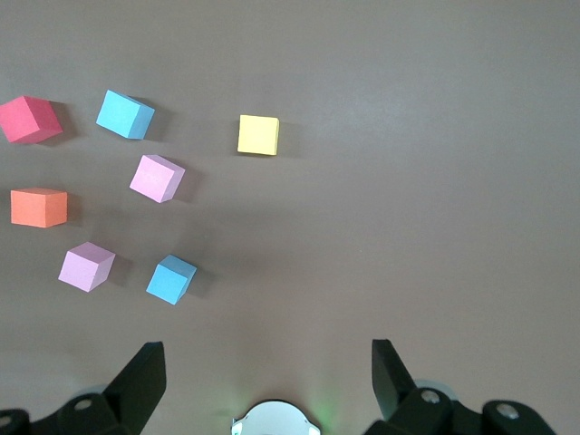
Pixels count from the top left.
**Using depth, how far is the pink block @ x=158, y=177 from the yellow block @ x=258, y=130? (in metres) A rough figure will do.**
0.19 metres

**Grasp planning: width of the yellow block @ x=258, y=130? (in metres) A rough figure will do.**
0.06 metres

